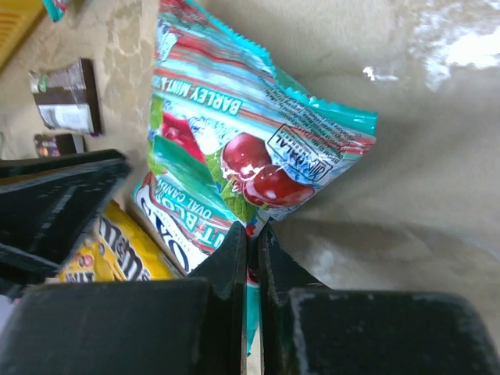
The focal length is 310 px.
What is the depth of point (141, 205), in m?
0.19
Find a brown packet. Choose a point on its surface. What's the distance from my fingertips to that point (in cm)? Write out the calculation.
Where the fingertips would meet: at (253, 229), depth: about 14.9 cm
Brown packet: at (65, 91), depth: about 25.4 cm
Ahead = object depth - fingertip depth = 25.4 - 14.9 = 10.5 cm
Right of the fingertips: about -15.8 cm
Down from the fingertips: about -10.2 cm
Straight-line distance = sqrt(ahead^2 + right^2 + down^2) = sqrt(10.5^2 + (-15.8)^2 + (-10.2)^2) = 21.5 cm
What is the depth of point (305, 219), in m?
0.15
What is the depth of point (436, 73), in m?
0.10
